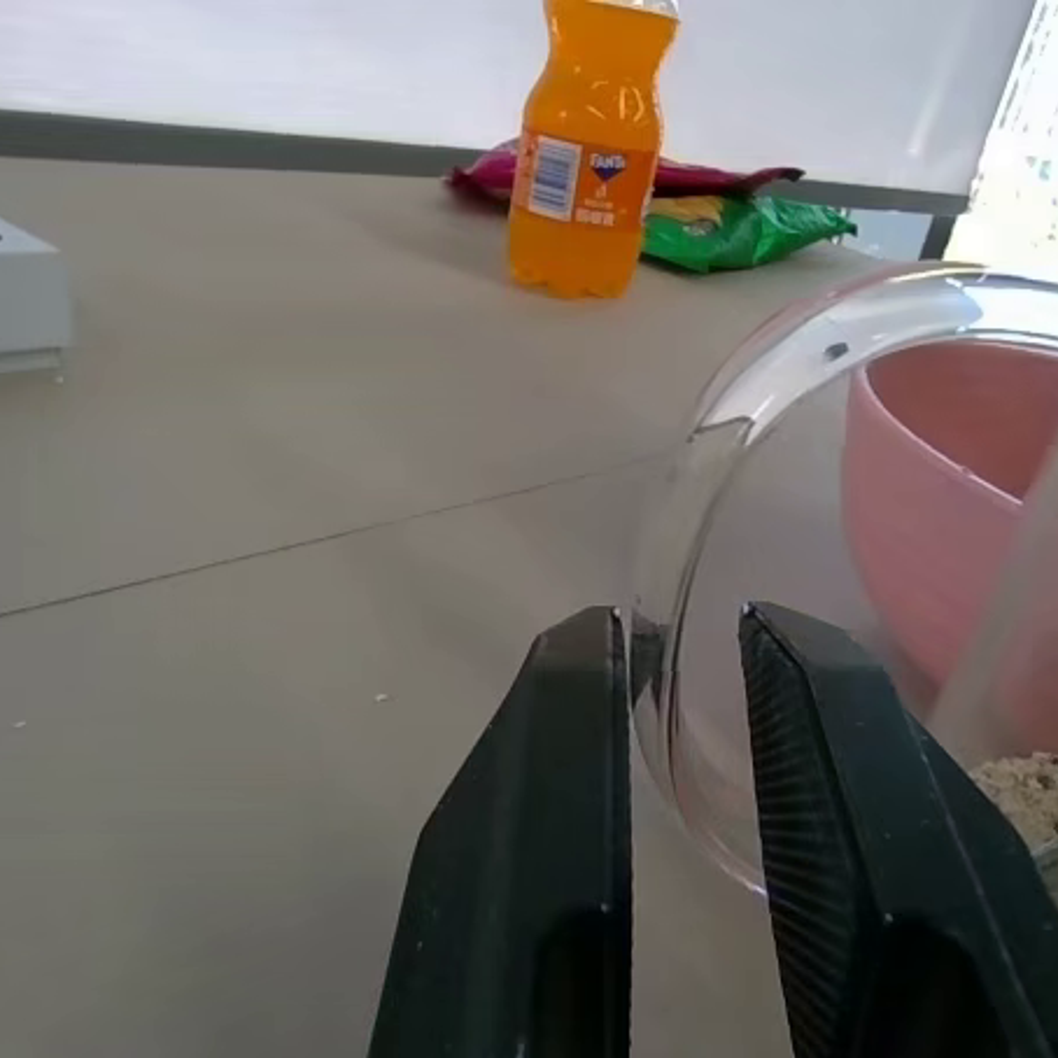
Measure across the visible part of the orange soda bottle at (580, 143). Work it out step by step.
Real size ≈ 6.2 cm
Edges: (521, 134), (659, 157)
Size in the image = √((659 - 521)² + (157 - 134)²) = 140 px
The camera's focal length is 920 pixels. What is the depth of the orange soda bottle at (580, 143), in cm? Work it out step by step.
Distance from the camera = focal length × real size / size in the image = 920 × 6.2 / 140 = 40.7 cm
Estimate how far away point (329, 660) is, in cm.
16.8
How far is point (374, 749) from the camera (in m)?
0.150
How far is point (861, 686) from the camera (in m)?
0.075
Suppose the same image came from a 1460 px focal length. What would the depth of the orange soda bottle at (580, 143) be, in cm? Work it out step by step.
Distance from the camera = focal length × real size / size in the image = 1460 × 6.2 / 140 = 64.7 cm
